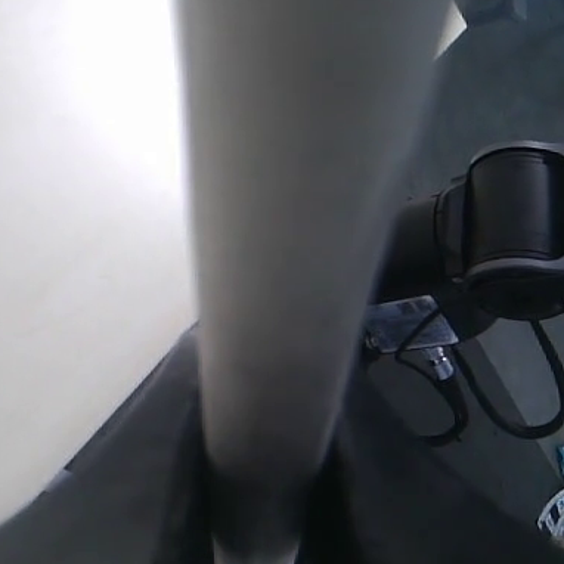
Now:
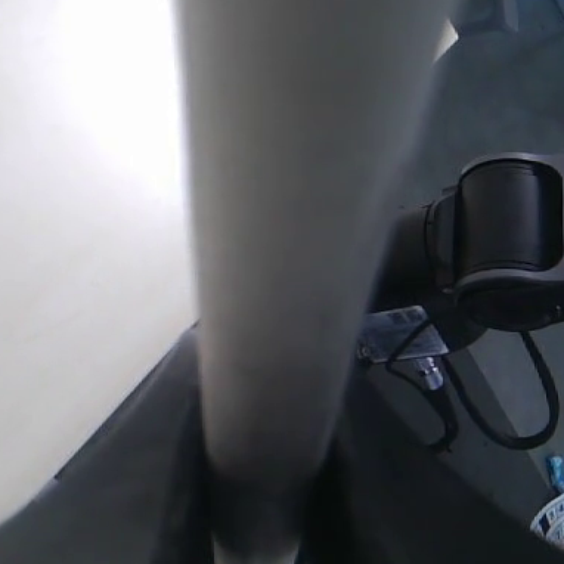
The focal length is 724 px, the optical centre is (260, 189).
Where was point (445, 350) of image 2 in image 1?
[454, 340]
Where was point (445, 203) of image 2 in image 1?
[454, 192]
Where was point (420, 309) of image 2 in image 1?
[429, 298]
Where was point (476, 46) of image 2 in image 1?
[484, 35]
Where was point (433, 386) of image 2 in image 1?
[443, 375]
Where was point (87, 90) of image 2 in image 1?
[94, 82]
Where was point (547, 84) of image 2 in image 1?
[555, 74]
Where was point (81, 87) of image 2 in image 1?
[88, 79]
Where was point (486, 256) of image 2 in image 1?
[496, 245]
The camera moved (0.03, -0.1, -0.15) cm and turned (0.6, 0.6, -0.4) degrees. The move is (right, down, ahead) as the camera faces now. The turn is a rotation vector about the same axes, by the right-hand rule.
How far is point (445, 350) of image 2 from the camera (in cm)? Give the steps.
In image 1: (454, 340)
Lens distortion: small
Corrected for the turn = (454, 340) rotated by (-0.6, -0.6, 0.4) degrees = (445, 349)
Parallax in y = 349 - 350 = -1 px, too small to triangulate
Estimated depth ≈ 48.9 cm
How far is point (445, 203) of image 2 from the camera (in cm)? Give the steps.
In image 1: (454, 192)
Lens distortion: small
Corrected for the turn = (454, 192) rotated by (-0.6, -0.6, 0.4) degrees = (446, 201)
Parallax in y = 201 - 203 = -2 px, too small to triangulate
Estimated depth ≈ 46.9 cm
